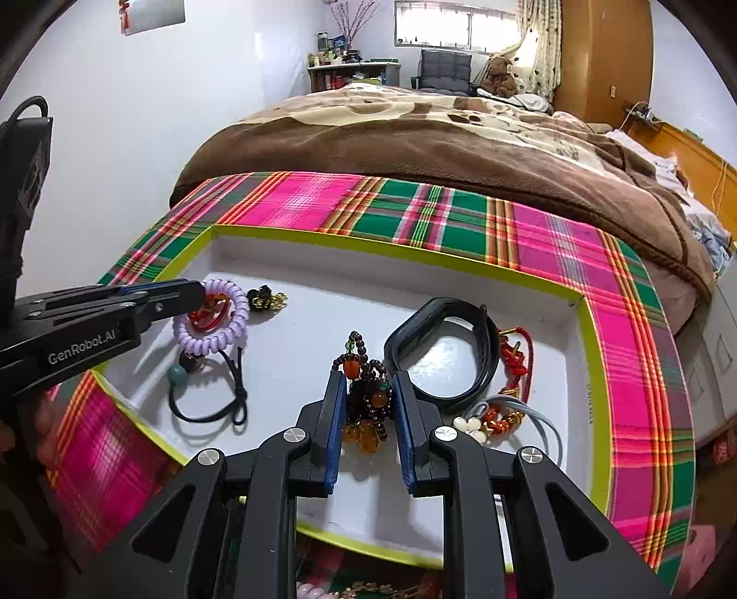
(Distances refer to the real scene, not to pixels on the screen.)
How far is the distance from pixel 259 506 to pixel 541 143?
3.380 feet

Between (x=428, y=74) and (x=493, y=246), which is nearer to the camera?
(x=493, y=246)

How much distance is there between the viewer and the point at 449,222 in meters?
0.240

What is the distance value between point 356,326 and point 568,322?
136 mm

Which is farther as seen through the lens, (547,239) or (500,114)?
(500,114)

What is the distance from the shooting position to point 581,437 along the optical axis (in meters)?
0.102

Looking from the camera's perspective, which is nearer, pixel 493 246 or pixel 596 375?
pixel 596 375

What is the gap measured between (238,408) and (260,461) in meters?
0.082

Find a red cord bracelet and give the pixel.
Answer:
(517, 355)

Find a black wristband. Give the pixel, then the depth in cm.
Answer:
[441, 355], 15.3 cm

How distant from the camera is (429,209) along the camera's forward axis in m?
0.256

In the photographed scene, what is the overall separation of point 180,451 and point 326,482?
11.1 cm

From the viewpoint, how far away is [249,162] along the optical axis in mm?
599

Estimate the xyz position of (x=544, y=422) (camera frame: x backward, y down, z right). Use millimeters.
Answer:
(-122, 61, 95)

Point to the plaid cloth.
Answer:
(635, 349)

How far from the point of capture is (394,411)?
0.105 m

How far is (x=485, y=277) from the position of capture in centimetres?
15.9

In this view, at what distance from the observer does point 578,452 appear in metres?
0.099

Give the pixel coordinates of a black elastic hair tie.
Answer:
(207, 392)

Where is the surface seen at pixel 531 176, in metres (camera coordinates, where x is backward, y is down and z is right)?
(-0.483, -0.284, 0.354)

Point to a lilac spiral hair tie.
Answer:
(234,324)

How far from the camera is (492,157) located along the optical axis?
20.81 inches
